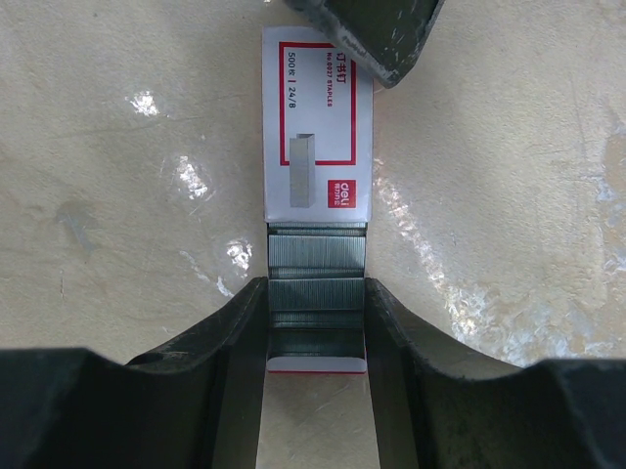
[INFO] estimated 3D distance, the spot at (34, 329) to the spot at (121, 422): 14.6 cm
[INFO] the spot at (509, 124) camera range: 14.7 cm
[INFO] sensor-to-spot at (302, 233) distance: 14.0 cm
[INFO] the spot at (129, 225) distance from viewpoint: 15.0 cm
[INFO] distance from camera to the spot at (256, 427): 10.9 cm
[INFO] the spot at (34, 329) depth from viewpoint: 15.4 cm
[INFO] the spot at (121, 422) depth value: 4.3 cm
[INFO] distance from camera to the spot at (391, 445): 8.9 cm
